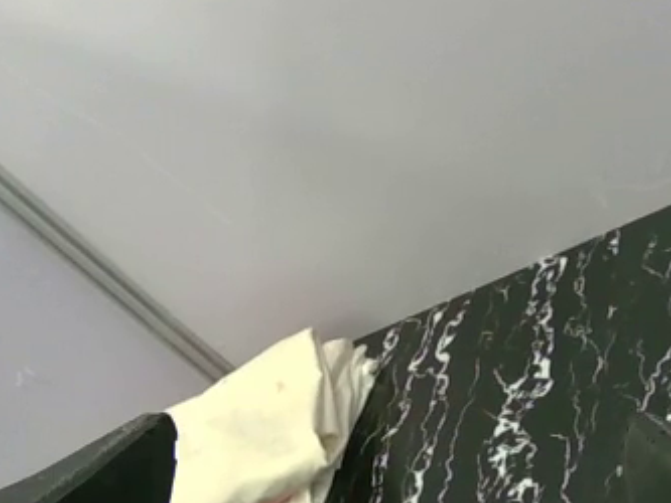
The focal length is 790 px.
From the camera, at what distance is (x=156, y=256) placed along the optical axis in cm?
107.4

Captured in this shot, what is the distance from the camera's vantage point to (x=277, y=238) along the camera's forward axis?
0.988m

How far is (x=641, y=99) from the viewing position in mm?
724

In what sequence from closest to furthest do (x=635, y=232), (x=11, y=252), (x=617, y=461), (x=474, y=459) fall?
(x=617, y=461) → (x=474, y=459) → (x=635, y=232) → (x=11, y=252)

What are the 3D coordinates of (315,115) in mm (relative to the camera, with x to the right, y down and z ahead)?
(-19, -140, 847)

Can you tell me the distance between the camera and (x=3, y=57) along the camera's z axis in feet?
3.016

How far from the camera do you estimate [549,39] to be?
2.342 ft

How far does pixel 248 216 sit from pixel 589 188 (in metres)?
0.403

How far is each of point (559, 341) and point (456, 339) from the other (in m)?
0.161

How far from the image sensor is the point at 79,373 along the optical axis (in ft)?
3.416

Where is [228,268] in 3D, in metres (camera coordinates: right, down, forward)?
(-0.137, 0.025, 1.048)

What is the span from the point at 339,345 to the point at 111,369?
32.6 centimetres

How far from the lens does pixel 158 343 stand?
114.0 centimetres

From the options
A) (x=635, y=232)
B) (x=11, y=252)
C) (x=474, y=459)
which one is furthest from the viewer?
(x=11, y=252)

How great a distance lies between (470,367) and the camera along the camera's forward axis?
0.826 metres

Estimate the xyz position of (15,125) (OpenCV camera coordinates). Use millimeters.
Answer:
(-377, -146, 986)

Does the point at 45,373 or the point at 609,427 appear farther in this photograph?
the point at 45,373

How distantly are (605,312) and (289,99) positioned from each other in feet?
1.270

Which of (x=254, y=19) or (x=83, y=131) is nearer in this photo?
(x=254, y=19)

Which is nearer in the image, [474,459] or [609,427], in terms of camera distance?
[609,427]

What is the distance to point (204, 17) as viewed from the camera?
80.9 cm

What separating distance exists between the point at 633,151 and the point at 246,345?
2.031ft

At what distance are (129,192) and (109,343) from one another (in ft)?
0.719
